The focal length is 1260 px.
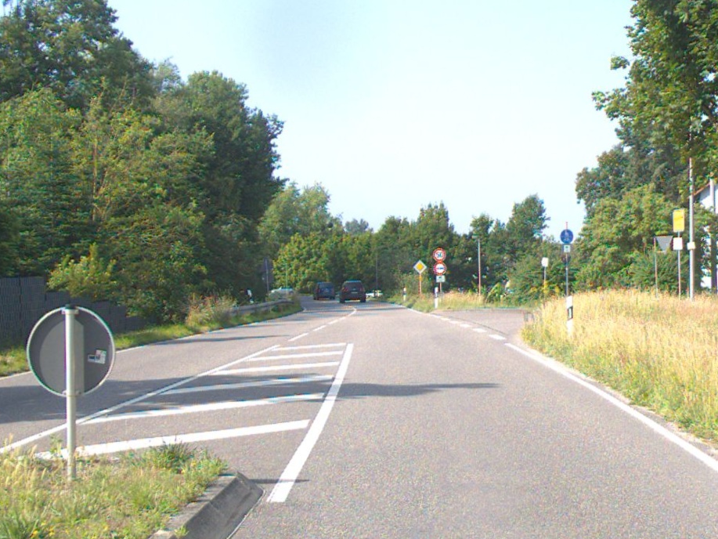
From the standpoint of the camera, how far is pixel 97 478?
7.55 meters

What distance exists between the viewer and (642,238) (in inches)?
2483

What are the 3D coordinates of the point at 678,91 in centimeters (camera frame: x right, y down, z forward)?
(610, -325, 2370)

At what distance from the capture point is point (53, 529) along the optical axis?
6516 millimetres

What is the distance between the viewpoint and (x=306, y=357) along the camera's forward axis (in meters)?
21.8

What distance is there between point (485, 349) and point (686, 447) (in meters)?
13.1

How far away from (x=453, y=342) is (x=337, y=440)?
14985 mm

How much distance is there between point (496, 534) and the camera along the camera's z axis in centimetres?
706

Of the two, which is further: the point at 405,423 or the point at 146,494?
the point at 405,423

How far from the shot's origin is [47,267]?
36938 mm

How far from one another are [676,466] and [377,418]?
3765 millimetres

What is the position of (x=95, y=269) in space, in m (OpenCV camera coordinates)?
(-8.09, 0.00, 40.60)

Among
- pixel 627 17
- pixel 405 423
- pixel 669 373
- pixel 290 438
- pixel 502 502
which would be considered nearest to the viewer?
pixel 502 502

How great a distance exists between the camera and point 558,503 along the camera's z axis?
8100 mm

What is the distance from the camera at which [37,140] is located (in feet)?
137

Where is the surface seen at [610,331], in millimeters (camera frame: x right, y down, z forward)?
(3871, 915, 19253)

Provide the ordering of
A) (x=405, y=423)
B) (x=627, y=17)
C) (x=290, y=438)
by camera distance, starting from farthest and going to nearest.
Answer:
(x=627, y=17) → (x=405, y=423) → (x=290, y=438)

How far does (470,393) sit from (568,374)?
10.4ft

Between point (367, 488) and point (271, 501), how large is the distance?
0.75m

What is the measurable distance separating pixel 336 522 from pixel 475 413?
17.8 ft

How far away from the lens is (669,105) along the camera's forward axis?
23558mm

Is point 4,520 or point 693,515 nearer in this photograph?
point 4,520

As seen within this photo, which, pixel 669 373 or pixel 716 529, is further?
pixel 669 373
